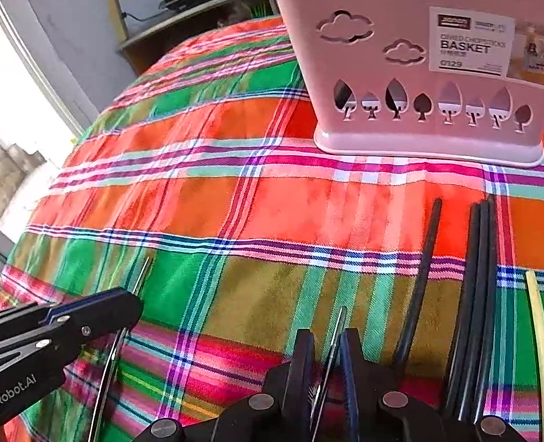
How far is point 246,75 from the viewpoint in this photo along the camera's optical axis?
0.914 feet

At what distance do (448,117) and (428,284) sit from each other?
0.09 m

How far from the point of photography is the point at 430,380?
0.10m

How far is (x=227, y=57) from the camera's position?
335 mm

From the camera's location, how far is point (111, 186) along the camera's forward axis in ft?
0.84

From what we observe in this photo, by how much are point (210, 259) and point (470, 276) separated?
128mm

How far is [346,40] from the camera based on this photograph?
128mm

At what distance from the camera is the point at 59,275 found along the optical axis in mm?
219

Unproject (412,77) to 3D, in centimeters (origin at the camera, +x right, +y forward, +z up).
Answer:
(6.5, 13.2, 7.3)

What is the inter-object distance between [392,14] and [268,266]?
13.1cm

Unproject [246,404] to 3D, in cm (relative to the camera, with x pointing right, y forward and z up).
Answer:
(-0.8, 7.2, -4.7)

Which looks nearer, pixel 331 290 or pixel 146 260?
pixel 331 290

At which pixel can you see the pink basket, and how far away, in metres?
(429, 70), 0.125 metres

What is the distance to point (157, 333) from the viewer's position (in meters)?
0.15

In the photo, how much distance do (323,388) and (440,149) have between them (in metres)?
0.14

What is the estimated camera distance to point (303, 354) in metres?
0.10

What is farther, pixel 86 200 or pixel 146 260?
pixel 86 200

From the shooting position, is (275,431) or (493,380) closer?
(275,431)
